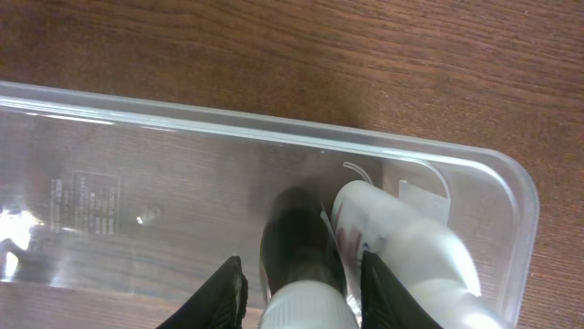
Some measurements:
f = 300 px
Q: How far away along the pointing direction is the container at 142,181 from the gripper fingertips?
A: 9.4 cm.
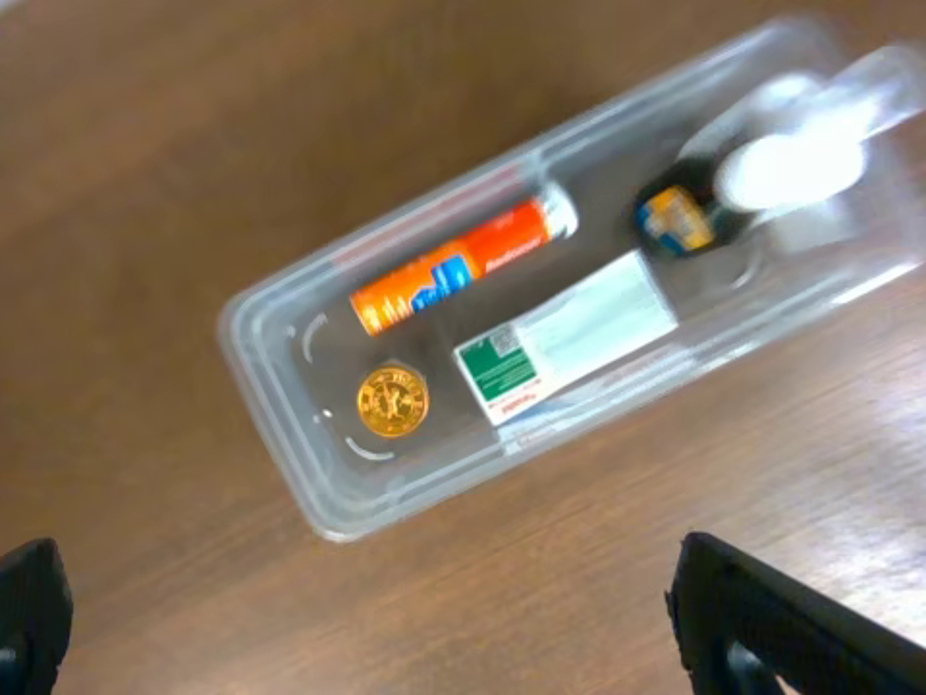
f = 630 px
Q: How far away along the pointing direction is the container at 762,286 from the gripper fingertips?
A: 29.4 cm.
